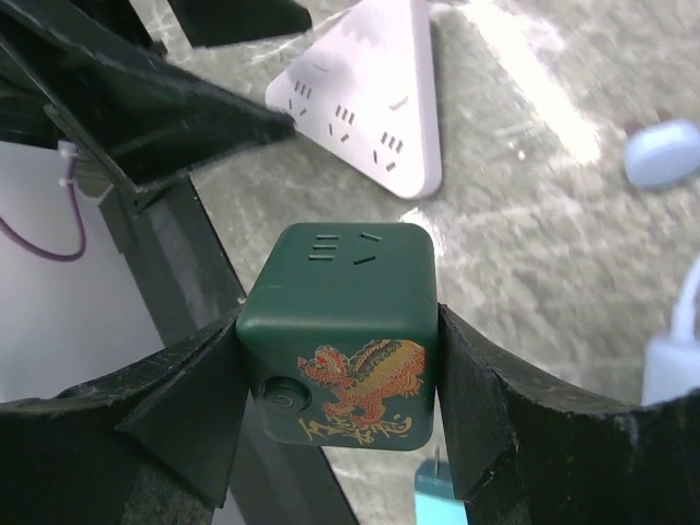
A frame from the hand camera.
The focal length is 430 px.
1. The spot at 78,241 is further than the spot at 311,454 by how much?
roughly 13.8 centimetres
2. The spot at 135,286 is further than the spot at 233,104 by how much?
roughly 27.8 centimetres
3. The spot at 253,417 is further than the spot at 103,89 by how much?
roughly 22.0 centimetres
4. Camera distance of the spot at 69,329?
roughly 52.2 centimetres
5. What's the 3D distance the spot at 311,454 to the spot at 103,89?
roughly 31.2 centimetres
